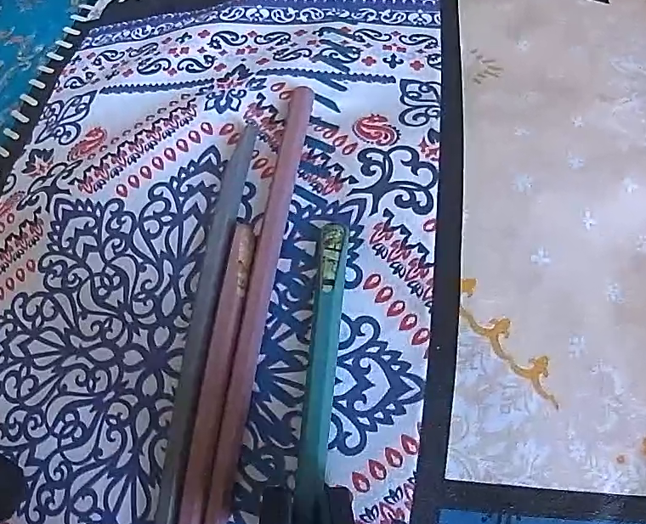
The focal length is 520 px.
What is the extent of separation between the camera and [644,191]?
147mm

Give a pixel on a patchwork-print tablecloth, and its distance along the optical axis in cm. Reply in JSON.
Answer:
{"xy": [609, 257], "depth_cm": 13.9}

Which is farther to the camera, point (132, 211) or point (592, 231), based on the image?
point (132, 211)

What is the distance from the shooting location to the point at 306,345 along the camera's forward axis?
137 millimetres

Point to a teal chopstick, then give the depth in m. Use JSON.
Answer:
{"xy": [320, 359], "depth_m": 0.132}

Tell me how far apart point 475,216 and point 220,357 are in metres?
0.082

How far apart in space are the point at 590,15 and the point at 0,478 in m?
0.270

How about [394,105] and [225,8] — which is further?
[225,8]

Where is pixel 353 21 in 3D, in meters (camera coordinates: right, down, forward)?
(0.013, -0.100, 0.199)

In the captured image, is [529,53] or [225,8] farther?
[225,8]

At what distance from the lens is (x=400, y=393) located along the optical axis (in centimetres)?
12.8

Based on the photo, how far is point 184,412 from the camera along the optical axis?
0.428 ft

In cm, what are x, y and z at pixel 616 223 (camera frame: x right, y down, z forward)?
(8.9, -1.6, 14.3)

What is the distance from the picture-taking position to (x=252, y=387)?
5.20 inches

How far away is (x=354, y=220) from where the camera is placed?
6.01 inches

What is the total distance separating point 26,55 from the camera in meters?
0.229

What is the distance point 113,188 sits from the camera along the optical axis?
0.171m

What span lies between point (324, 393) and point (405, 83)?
0.374 ft

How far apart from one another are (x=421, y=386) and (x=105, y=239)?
110 millimetres
